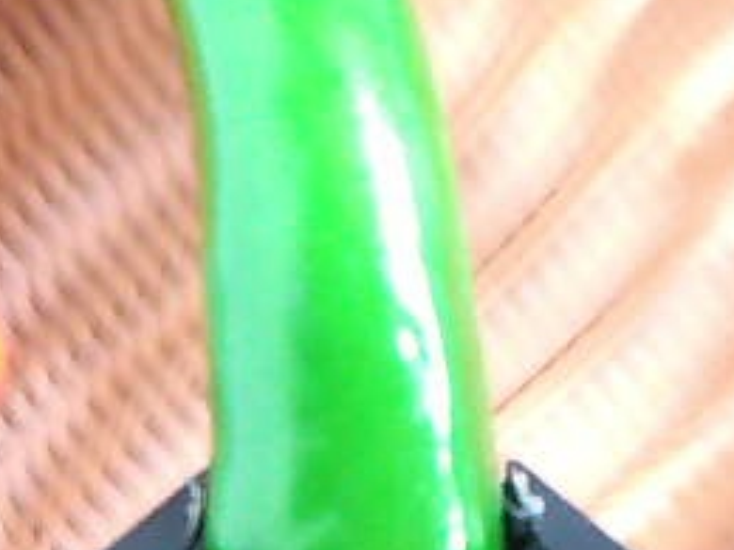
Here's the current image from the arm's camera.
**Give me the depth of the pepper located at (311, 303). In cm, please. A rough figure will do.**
10cm from the camera.

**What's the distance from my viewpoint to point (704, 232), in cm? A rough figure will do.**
Maybe 24cm.

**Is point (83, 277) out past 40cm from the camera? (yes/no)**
no

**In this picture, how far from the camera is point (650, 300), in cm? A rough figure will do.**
24cm or so.

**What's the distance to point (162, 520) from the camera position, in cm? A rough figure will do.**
About 10cm.

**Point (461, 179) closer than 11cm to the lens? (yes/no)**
no

